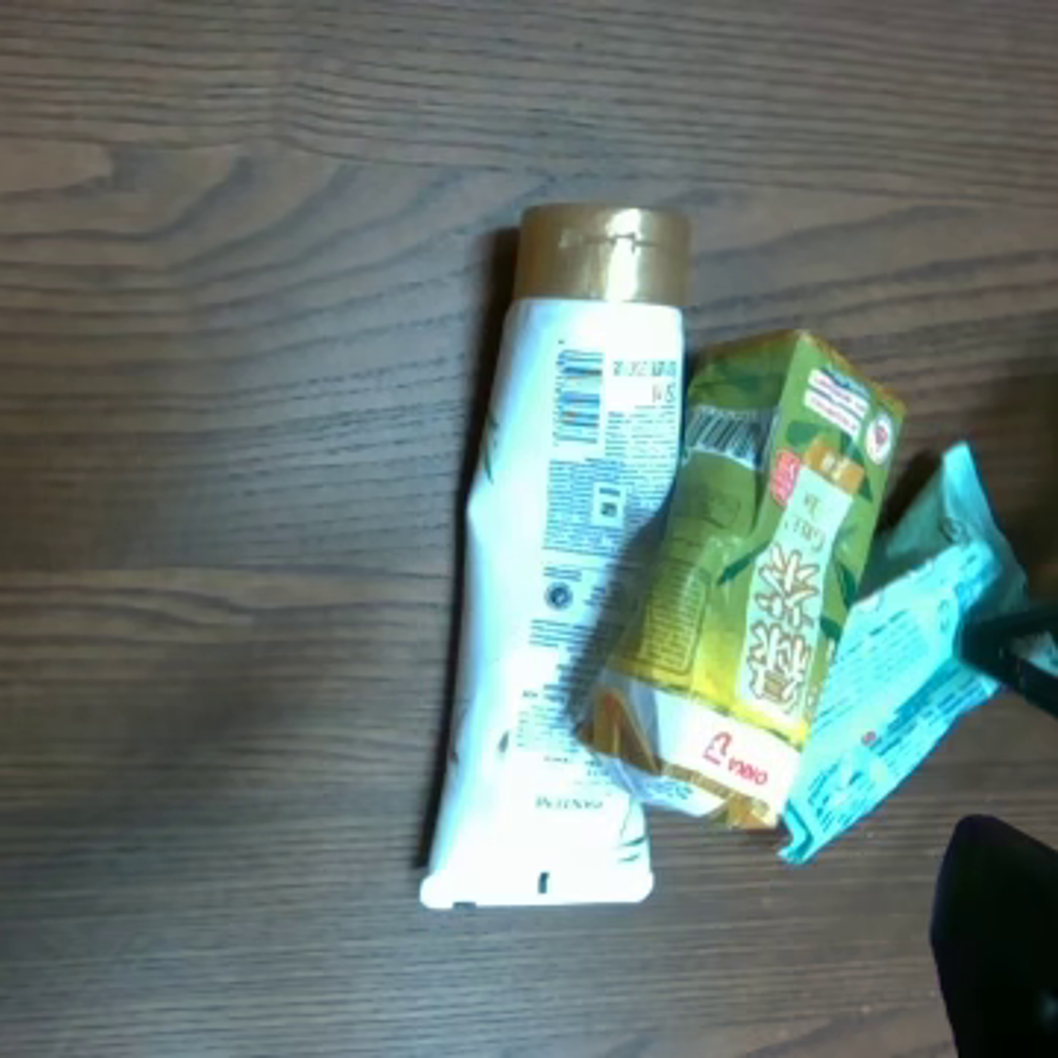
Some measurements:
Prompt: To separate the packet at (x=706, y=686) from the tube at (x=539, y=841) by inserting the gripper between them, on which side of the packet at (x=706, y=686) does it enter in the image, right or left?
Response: left

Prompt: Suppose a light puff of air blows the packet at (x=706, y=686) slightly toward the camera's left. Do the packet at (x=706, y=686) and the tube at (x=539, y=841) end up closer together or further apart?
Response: closer together

